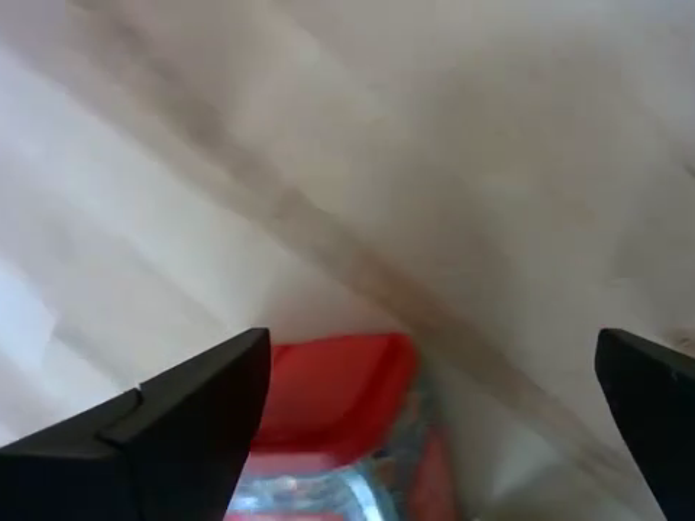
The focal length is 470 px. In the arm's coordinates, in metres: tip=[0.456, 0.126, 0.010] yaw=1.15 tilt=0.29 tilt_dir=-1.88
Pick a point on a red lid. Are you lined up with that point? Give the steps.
Red lid: pixel (339, 377)
Going straight down, the gripper lands at: (453, 306)
Gap right in the picture ≈ -0.025 m
Gap up in the picture ≈ -0.013 m
Picture right, in the arm's axes = (cos(yaw), sin(yaw)) = (cos(1.15), sin(1.15)) = (0.408, 0.913)
Picture up, in the arm's axes = (-sin(yaw), cos(yaw)) = (-0.913, 0.408)
Move = gap right * picture right + gap up * picture up = -0.025 * (0.408, 0.913) + (-0.013) * (-0.913, 0.408) = (0.002, -0.028) m
Target = tip + move = (0.456, 0.126) + (0.002, -0.028) = (0.458, 0.098) m
Length of the move = sqrt(0.002^2 + (-0.028)^2) = 0.028 m
Lined up (within 0.02 m)? 0.028 >= 0.02, so no
